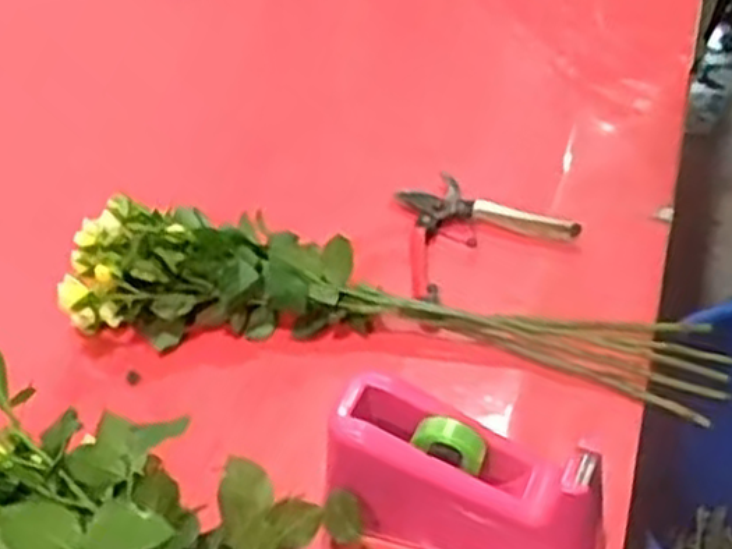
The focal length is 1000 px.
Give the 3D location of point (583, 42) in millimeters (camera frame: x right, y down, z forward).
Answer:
(273, -289, 1274)

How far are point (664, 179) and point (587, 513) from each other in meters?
0.569

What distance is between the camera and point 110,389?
856 mm

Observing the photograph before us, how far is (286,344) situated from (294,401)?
71mm

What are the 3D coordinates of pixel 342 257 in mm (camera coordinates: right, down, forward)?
(-20, -14, 872)

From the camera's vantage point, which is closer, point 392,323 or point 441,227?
point 392,323

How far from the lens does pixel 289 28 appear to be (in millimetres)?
1643

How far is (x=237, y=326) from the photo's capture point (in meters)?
0.922

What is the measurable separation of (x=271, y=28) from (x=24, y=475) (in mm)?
1180

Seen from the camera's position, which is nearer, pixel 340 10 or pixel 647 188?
pixel 647 188

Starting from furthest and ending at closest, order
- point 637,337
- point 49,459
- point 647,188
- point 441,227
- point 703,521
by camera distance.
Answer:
point 703,521
point 647,188
point 441,227
point 637,337
point 49,459

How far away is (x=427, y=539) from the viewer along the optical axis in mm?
710

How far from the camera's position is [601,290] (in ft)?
3.110

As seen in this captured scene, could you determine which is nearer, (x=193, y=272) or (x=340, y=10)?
(x=193, y=272)

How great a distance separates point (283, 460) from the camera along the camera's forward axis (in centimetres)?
81.1

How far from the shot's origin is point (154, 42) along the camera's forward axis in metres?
1.706

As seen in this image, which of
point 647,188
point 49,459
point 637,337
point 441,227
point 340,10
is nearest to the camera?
point 49,459

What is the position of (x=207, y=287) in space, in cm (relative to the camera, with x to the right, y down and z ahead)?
(-13.7, 1.2, 88.2)

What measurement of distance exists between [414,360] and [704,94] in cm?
171.0

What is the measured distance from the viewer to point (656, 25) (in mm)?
1221

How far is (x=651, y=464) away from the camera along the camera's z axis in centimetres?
138.7

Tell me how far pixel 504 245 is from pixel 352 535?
1.195 feet

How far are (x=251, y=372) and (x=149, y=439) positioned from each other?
24.3 cm
